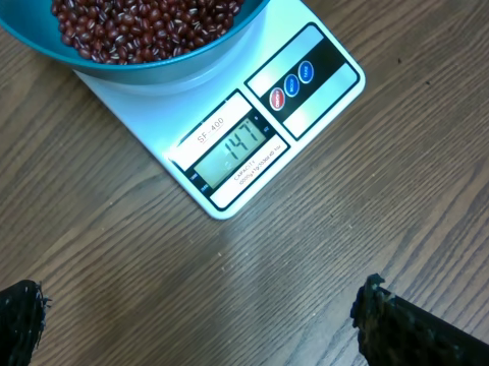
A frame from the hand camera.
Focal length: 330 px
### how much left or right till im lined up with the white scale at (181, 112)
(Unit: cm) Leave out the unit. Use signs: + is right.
-1.5

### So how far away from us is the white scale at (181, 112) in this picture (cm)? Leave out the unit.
22.6

